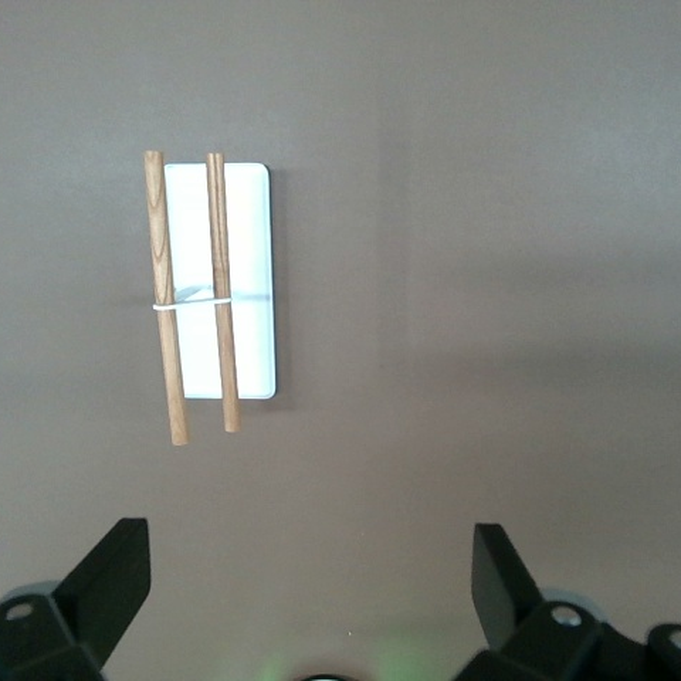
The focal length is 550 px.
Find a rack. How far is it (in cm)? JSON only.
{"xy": [220, 284], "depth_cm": 46.2}
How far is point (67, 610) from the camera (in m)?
0.114
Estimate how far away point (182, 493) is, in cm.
62.2
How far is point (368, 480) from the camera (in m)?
0.610
